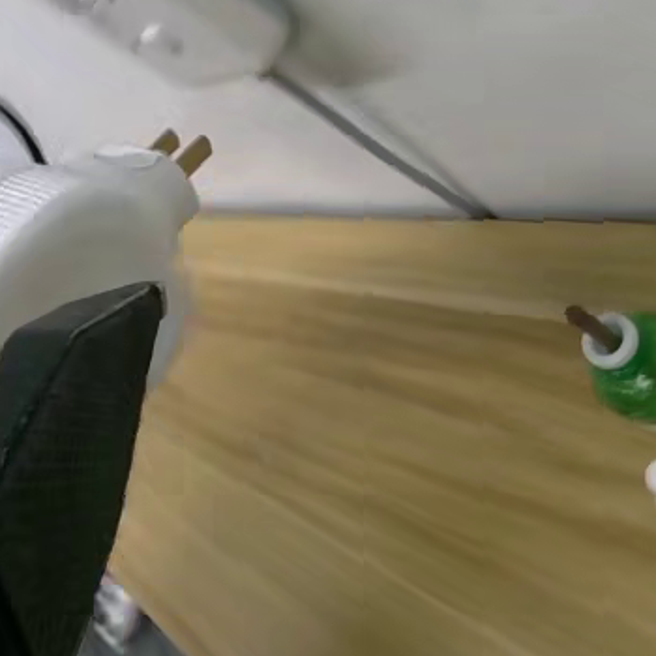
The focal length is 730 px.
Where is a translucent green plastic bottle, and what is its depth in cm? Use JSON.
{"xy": [653, 379], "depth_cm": 25.6}
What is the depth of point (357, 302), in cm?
47.1
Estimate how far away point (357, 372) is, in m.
0.44
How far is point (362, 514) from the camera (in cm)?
39.2
